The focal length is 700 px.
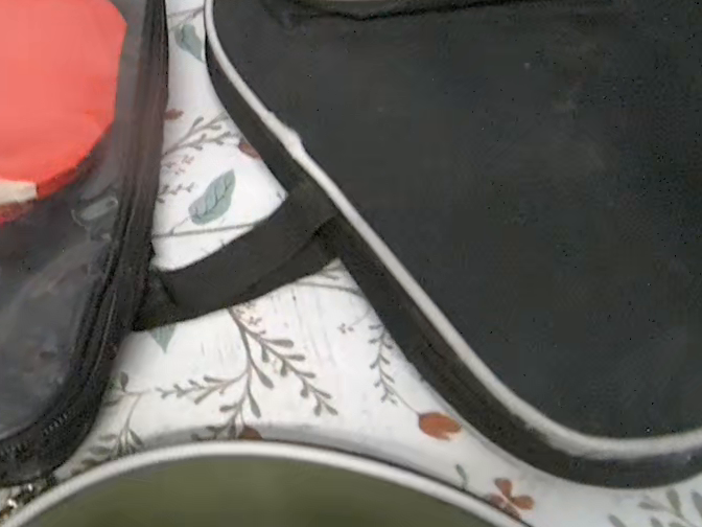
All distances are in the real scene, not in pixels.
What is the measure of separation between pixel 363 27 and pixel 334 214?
3.61 inches

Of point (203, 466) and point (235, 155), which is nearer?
point (203, 466)

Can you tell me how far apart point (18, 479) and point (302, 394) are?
0.090 m

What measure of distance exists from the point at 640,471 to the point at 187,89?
0.216 metres

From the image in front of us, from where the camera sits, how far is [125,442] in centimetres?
20.5

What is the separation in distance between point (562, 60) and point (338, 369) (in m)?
0.144

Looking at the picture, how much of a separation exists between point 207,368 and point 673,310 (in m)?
0.131

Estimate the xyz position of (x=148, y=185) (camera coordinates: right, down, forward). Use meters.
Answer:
(-0.074, -0.027, 0.249)

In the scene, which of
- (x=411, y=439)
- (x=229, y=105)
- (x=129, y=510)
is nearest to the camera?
(x=129, y=510)

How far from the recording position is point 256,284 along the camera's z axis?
0.788 feet

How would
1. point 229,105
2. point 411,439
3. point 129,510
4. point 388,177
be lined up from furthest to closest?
point 229,105 > point 388,177 > point 411,439 > point 129,510

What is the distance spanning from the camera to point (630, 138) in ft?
0.905

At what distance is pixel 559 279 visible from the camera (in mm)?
235

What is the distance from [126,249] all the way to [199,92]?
110mm

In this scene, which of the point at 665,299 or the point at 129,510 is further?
the point at 665,299

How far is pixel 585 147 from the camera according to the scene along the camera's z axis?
10.67 inches

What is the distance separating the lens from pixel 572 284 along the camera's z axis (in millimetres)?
234

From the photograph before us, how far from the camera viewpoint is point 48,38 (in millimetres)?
286

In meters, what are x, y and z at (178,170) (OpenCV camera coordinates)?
(-0.071, -0.035, 0.281)

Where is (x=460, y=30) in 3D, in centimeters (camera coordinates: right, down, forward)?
(3.7, -8.4, 30.4)

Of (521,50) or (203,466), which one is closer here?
(203,466)

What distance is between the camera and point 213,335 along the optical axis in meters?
0.232

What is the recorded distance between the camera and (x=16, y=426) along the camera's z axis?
172 millimetres
